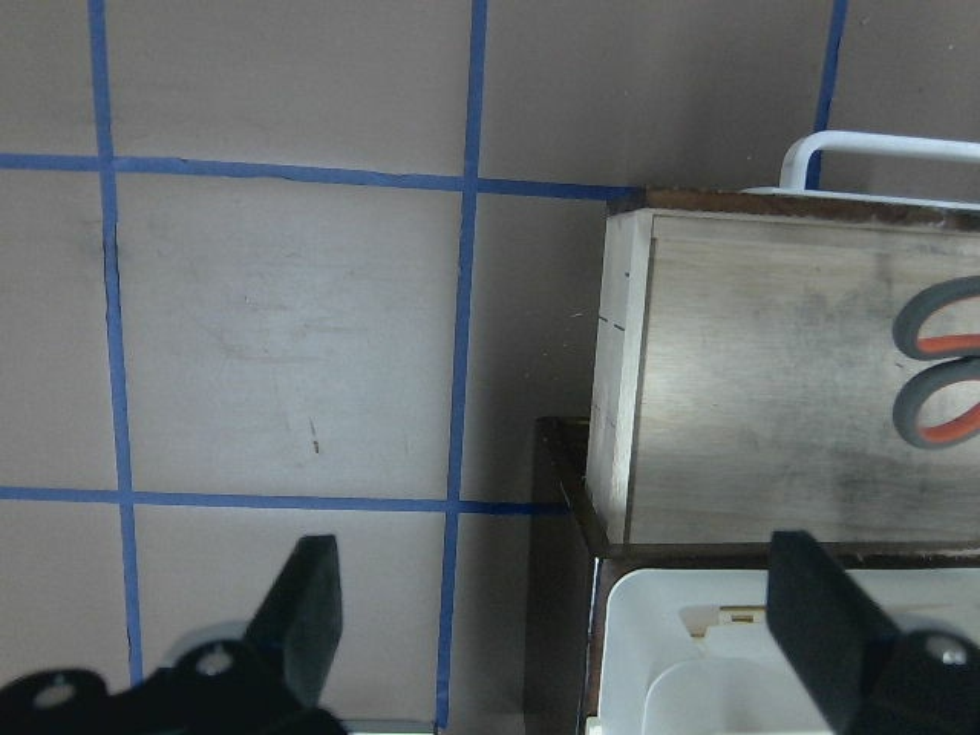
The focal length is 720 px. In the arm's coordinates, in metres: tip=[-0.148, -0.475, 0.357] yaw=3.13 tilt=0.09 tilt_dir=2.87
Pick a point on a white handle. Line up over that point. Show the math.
White handle: at (793, 179)
Spot straight below the gripper: (488, 306)
Error right in the picture ~ 0.144 m
Error up in the picture ~ 0.081 m
Picture right, in the arm's axes = (cos(yaw), sin(yaw)) = (cos(3.13), sin(3.13)) = (-1.000, 0.012)
Picture up, in the arm's axes = (-sin(yaw), cos(yaw)) = (-0.012, -1.000)
Move = error right * picture right + error up * picture up = 0.144 * (-1.000, 0.012) + 0.081 * (-0.012, -1.000) = (-0.145, -0.079) m
New position = tip + move = (-0.148, -0.475) + (-0.145, -0.079) = (-0.293, -0.554) m
Length of the move = sqrt((-0.145)**2 + (-0.079)**2) = 0.165 m
Lined up before moving (within 0.02 m)? 0.165 >= 0.02, so no
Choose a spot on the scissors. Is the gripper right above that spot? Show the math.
Scissors: at (944, 294)
Spot straight below the gripper: (488, 306)
Error right in the picture ~ 0.250 m
Error up in the picture ~ 0.018 m
Picture right, in the arm's axes = (cos(yaw), sin(yaw)) = (cos(3.13), sin(3.13)) = (-1.000, 0.012)
Picture up, in the arm's axes = (-sin(yaw), cos(yaw)) = (-0.012, -1.000)
Move = error right * picture right + error up * picture up = 0.250 * (-1.000, 0.012) + 0.018 * (-0.012, -1.000) = (-0.250, -0.015) m
New position = tip + move = (-0.148, -0.475) + (-0.250, -0.015) = (-0.398, -0.490) m
Length of the move = sqrt((-0.250)**2 + (-0.015)**2) = 0.250 m
Lined up (within 0.02 m)? 0.250 >= 0.02, so no
